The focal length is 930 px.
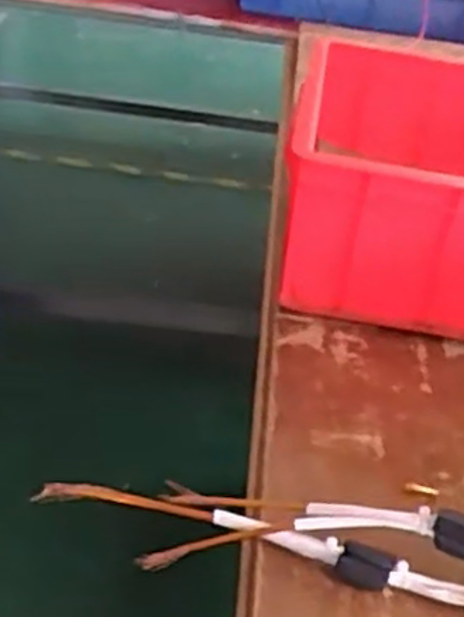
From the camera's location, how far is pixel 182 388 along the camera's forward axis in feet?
5.703

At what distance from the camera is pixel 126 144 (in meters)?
2.453

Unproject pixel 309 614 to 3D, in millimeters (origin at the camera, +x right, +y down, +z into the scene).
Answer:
(44, 174, 517)

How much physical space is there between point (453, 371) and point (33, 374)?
116.7 cm

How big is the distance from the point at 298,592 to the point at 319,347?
0.800ft

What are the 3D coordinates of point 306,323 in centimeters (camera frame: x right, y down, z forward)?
(6.2, 1.2, 75.7)

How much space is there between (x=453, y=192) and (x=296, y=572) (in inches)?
11.89

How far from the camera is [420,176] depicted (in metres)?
0.671

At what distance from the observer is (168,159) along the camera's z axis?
2452mm

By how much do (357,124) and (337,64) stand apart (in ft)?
0.280

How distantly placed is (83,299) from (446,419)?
1129 millimetres

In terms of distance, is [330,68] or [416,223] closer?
[416,223]

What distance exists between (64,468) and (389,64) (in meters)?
0.877

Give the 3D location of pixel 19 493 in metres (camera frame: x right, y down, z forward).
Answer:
(-0.333, 0.293, 1.477)

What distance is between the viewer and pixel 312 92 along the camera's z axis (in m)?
0.838

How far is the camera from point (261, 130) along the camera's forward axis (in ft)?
8.160

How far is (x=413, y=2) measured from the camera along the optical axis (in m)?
1.327

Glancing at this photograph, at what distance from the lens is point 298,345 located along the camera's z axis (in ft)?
2.391

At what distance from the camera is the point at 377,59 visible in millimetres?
877
